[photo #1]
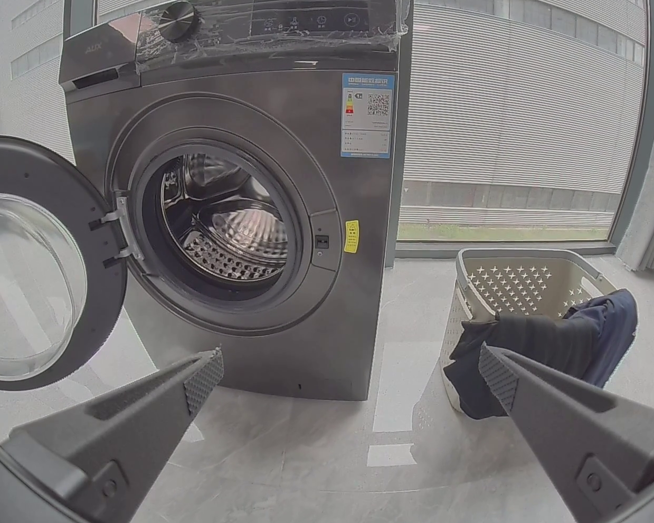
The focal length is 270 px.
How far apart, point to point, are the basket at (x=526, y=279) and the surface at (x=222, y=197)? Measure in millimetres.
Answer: 873 mm
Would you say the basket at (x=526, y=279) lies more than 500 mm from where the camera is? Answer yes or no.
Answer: yes
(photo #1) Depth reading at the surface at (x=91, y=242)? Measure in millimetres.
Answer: 401 mm
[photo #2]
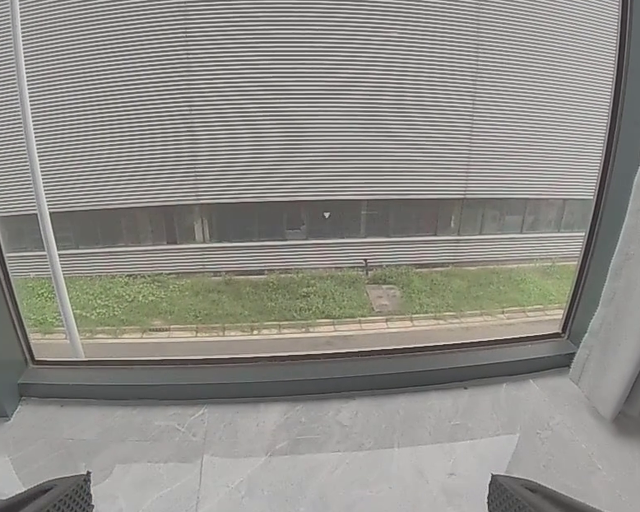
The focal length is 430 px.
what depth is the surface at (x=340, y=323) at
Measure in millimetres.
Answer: 1006 mm
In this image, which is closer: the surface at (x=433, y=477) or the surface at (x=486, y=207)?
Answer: the surface at (x=433, y=477)
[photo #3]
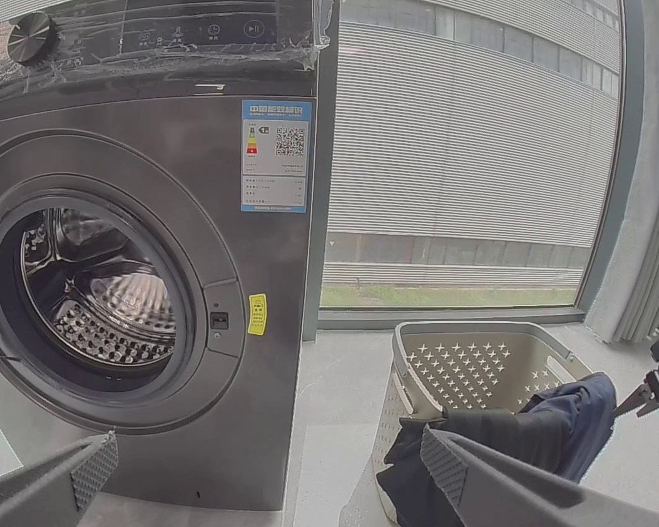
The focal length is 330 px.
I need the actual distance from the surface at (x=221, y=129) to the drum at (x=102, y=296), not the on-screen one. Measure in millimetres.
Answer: 545 mm
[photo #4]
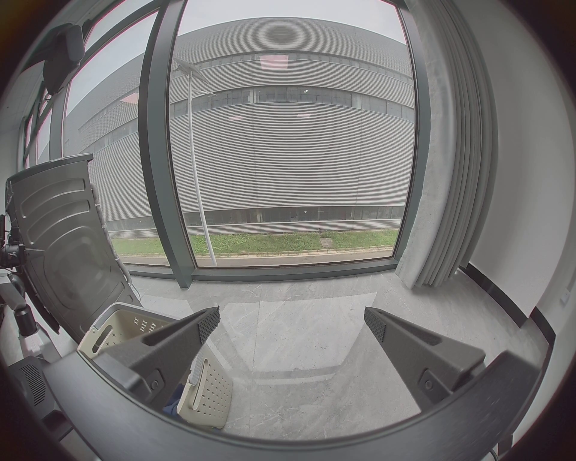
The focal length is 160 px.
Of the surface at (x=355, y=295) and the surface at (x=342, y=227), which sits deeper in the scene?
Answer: the surface at (x=342, y=227)
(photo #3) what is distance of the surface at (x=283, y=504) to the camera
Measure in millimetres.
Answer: 537 mm
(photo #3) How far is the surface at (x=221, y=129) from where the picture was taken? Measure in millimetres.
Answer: 286 mm
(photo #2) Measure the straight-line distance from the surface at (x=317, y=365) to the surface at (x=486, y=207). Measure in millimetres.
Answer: 535 mm
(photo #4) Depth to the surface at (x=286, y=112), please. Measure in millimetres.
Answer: 647 mm
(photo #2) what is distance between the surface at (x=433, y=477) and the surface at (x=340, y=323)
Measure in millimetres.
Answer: 403 mm
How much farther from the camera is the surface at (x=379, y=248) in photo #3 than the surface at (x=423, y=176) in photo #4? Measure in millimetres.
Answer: 519 mm
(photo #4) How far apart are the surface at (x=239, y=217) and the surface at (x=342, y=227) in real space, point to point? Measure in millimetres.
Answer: 612 mm
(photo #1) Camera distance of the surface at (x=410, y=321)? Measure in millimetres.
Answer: 916 mm
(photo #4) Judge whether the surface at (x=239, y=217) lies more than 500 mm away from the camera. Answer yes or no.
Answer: yes
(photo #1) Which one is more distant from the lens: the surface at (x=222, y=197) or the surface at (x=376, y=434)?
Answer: the surface at (x=222, y=197)
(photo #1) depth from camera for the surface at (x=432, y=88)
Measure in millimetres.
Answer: 907 mm
